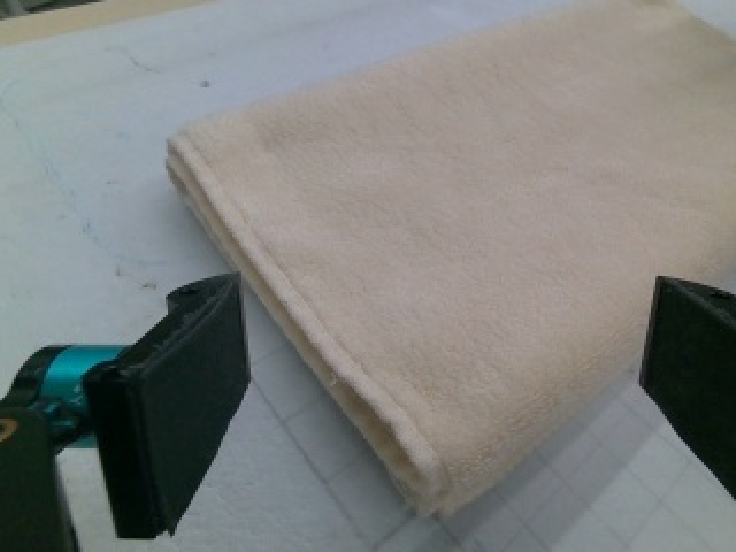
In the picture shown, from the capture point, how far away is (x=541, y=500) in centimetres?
15.1

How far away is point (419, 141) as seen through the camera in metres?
0.220

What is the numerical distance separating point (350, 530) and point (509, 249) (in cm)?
10.9

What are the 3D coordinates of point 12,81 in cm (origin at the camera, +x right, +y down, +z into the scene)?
(-18.9, -10.4, 27.6)

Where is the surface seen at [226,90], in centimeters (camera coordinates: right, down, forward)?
(-7.8, -10.3, 28.2)

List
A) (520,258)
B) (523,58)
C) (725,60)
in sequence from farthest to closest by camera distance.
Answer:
1. (725,60)
2. (523,58)
3. (520,258)

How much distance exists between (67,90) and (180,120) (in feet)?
0.217

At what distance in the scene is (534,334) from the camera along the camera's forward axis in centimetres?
15.5

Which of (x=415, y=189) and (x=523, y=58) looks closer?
(x=415, y=189)

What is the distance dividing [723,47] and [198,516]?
0.384 metres

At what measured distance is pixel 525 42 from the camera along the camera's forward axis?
270 millimetres

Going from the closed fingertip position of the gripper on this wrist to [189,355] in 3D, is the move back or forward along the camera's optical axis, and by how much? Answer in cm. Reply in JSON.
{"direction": "back", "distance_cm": 3.5}

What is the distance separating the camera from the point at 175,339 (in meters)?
0.076

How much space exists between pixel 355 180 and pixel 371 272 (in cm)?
4.7

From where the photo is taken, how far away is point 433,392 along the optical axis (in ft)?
0.465

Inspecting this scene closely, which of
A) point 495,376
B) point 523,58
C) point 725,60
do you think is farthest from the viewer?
point 725,60

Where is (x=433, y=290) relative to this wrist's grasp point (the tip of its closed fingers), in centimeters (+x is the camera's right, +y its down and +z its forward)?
(0.7, -0.2, 5.8)

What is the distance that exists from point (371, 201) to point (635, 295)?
0.338 ft

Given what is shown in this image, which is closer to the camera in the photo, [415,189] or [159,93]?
[415,189]

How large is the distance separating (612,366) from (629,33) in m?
0.243

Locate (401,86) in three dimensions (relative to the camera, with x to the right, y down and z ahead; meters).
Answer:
(0.016, -0.089, 0.234)

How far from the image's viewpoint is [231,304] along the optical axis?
0.094 metres

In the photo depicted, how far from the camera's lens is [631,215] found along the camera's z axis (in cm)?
19.7

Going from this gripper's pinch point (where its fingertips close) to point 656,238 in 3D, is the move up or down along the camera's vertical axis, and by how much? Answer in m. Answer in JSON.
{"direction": "up", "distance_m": 0.022}

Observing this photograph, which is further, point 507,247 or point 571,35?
point 571,35

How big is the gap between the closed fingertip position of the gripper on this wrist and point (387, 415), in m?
0.039

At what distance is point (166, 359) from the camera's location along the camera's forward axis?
72 millimetres
